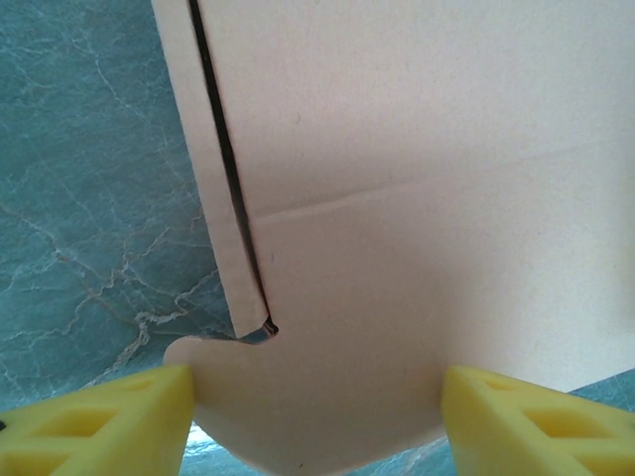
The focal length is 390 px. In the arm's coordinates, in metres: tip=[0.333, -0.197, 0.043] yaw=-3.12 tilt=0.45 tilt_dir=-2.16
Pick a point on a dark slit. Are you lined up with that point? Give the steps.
Dark slit: at (228, 160)
Spot straight below the gripper: (313, 376)
Offset right in the image ≈ -0.019 m
Offset up in the image ≈ 0.053 m
Image right, in the arm's axes = (cos(yaw), sin(yaw)) = (cos(-3.12), sin(-3.12)) = (-1.000, -0.022)
Image up, in the arm's axes = (-sin(yaw), cos(yaw)) = (0.022, -1.000)
Move = offset right * image right + offset up * image up = -0.019 * (-1.000, -0.022) + 0.053 * (0.022, -1.000) = (0.020, -0.053) m
Target = tip + move = (0.333, -0.197) + (0.020, -0.053) = (0.353, -0.250) m
Distance to move = sqrt(0.020^2 + (-0.053)^2) = 0.057 m
Lined up (within 0.02 m)? 0.057 >= 0.02, so no
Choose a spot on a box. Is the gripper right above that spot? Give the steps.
Box: at (417, 178)
Spot straight below the gripper: (313, 376)
Offset right in the image ≈ 0.027 m
Offset up in the image ≈ 0.048 m
Image right, in the arm's axes = (cos(yaw), sin(yaw)) = (cos(-3.12), sin(-3.12)) = (-1.000, -0.022)
Image up, in the arm's axes = (-sin(yaw), cos(yaw)) = (0.022, -1.000)
Move = offset right * image right + offset up * image up = 0.027 * (-1.000, -0.022) + 0.048 * (0.022, -1.000) = (-0.026, -0.049) m
Target = tip + move = (0.333, -0.197) + (-0.026, -0.049) = (0.307, -0.246) m
Distance to move = sqrt((-0.026)^2 + (-0.049)^2) = 0.055 m
Lined up (within 0.02 m)? 0.055 >= 0.02, so no
